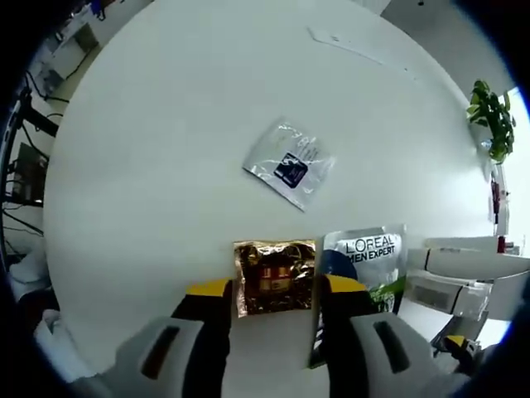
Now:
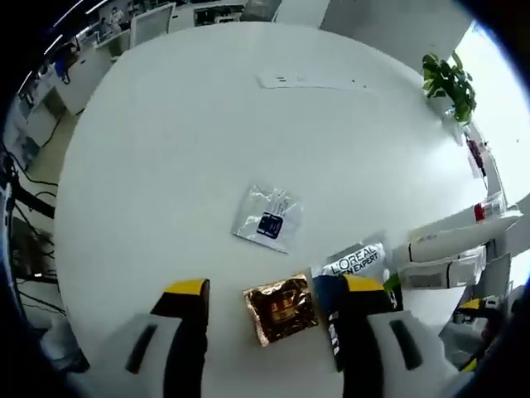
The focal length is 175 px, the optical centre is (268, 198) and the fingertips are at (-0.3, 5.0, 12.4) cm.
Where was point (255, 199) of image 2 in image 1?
[281, 134]
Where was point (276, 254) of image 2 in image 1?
[289, 206]
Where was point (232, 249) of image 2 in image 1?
[239, 187]
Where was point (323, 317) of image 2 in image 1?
[317, 302]
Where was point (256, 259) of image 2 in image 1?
[265, 206]
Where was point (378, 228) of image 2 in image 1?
[399, 221]
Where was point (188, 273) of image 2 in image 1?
[187, 208]
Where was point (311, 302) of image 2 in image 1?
[312, 279]
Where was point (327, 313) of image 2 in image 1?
[320, 301]
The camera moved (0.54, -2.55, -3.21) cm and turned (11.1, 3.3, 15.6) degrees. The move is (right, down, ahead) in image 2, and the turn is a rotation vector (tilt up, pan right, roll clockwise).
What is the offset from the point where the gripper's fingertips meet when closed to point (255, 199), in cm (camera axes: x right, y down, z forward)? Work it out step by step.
Match in image 1: (281, 134)
Lens distortion: small
Corrected for the turn = (281, 134) rotated by (-11.1, -3.3, -15.6) degrees = (258, 170)
Disparity in y = 170 - 199 = -29 px
Pixels from centre = 170 - 198 = -28 px
Depth = (focal length × move down - pixels from centre × move ahead) / disparity = (175 × (-2.55) - (-28) × (-3.21)) / (-29) = (-446.25 - 89.88) / (-29) = -536.13 / (-29) = 18.5 cm
Right of the camera = (x - centre x) × depth / focal length = (255 - 268) × 18.5 / 175 = -1.4 cm
Down from the camera = (y - centre y) × depth / focal length = (199 - 198) × 18.5 / 175 = 0.1 cm
Offset = (right, down, depth) - fingertips = (-1.4, 0.1, 18.5) - (-0.3, 5.0, 12.4) = (-1.1, -4.9, 6.1) cm
Between the fingers? no
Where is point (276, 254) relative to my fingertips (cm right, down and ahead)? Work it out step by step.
Match in image 1: (289, 206)
Lens distortion: too large to triangulate
Estimated depth ≈ 16.7 cm
Right of the camera ≈ 0.8 cm
Down from the camera ≈ 5.5 cm
Offset = (right, down, depth) - fingertips = (0.8, 5.5, 16.7) - (-0.3, 5.0, 12.4) = (1.1, 0.5, 4.3) cm
Between the fingers? no
